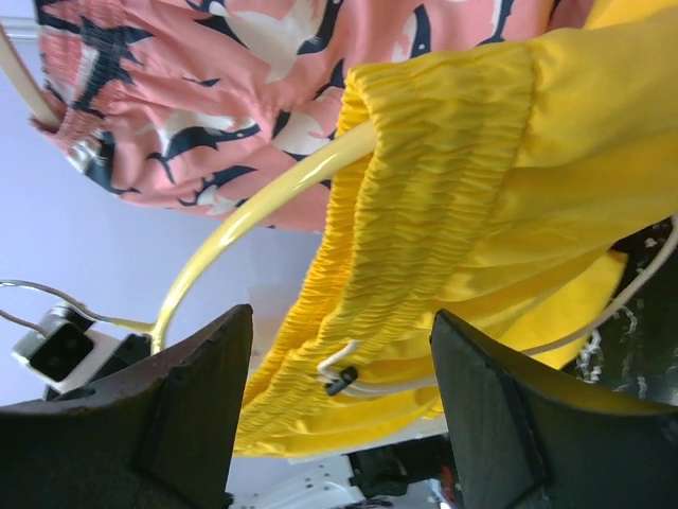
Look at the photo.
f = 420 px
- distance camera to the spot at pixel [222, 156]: 39.9 cm
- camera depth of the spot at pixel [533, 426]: 6.9 cm
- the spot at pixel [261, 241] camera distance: 87.7 cm
